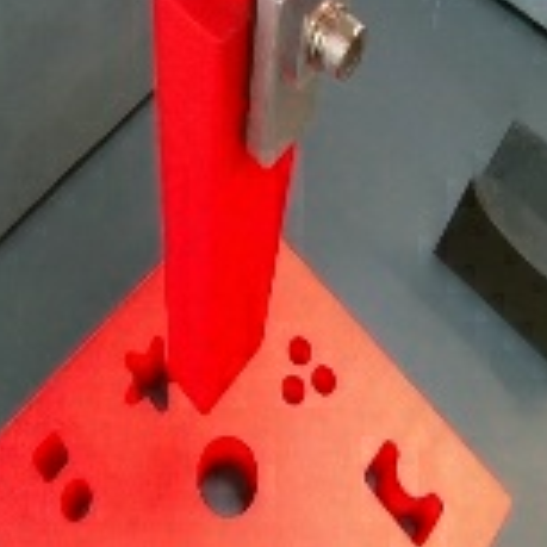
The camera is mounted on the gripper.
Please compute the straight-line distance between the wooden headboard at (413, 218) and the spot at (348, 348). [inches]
I'd need a view that shows the wooden headboard, and this one doesn't.
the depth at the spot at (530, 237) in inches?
18.5 inches.
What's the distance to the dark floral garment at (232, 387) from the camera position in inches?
I don't see any dark floral garment in this image.
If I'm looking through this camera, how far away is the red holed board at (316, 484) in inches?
That's 13.3 inches.
